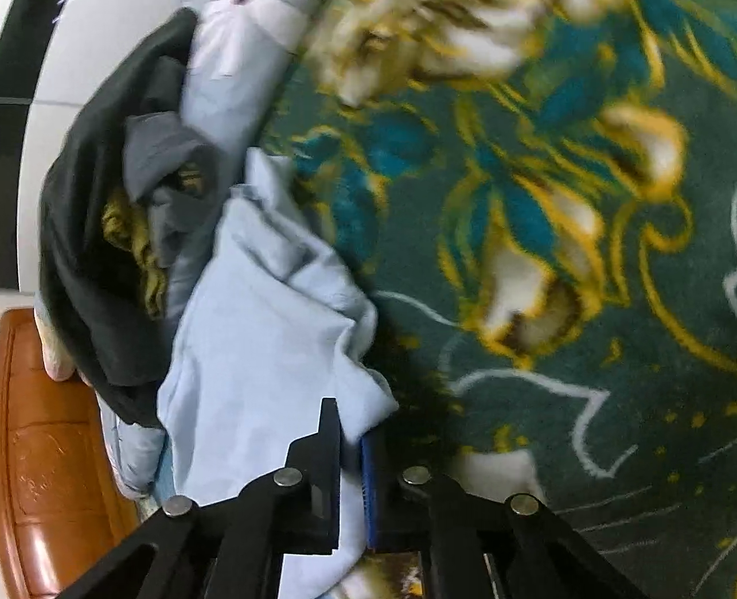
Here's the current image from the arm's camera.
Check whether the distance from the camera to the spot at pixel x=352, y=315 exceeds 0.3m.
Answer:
No
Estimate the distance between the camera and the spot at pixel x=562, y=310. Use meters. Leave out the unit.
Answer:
0.097
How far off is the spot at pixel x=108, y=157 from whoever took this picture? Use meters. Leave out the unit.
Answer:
0.233
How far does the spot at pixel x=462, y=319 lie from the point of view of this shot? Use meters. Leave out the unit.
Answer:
0.124
